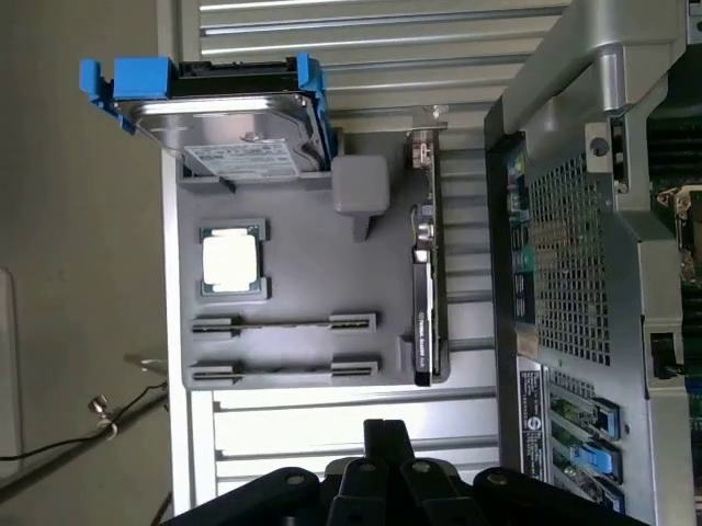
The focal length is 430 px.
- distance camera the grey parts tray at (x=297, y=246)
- 351 mm.
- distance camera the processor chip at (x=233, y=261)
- 338 mm.
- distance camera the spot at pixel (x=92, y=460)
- 1216 mm.
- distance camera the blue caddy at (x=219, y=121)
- 224 mm.
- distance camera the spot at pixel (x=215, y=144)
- 254 mm.
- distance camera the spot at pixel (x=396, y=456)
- 120 mm.
